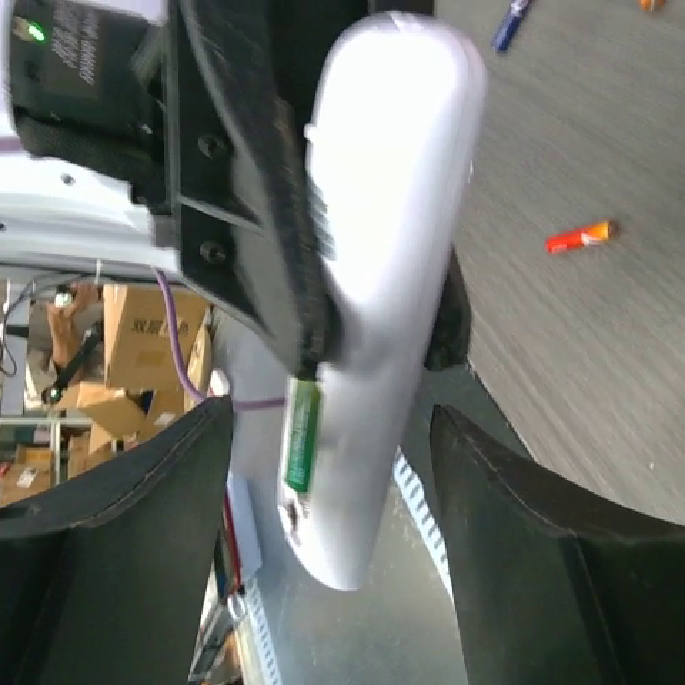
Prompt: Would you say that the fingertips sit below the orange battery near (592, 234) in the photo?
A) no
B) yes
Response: B

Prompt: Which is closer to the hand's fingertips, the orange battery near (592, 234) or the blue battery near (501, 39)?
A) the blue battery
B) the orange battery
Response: B

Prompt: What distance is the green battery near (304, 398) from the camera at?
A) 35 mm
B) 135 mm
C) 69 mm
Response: B

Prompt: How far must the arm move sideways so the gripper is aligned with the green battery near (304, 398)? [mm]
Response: 6 mm to the left

